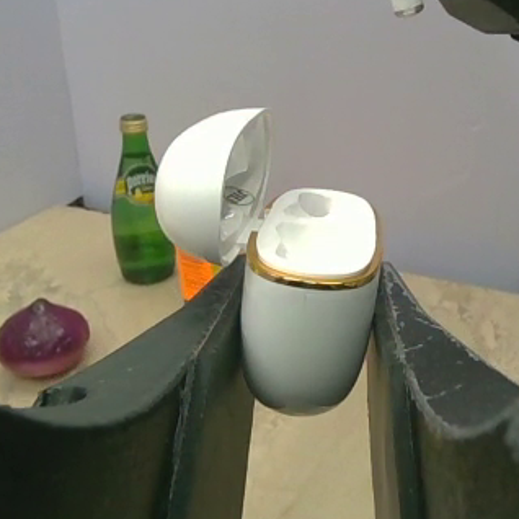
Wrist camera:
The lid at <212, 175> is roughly 2.4 centimeters across.
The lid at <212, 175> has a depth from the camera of 12.3 centimeters.
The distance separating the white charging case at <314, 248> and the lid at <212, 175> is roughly 2.5 centimeters.
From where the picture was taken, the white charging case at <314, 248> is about 11.9 centimeters away.
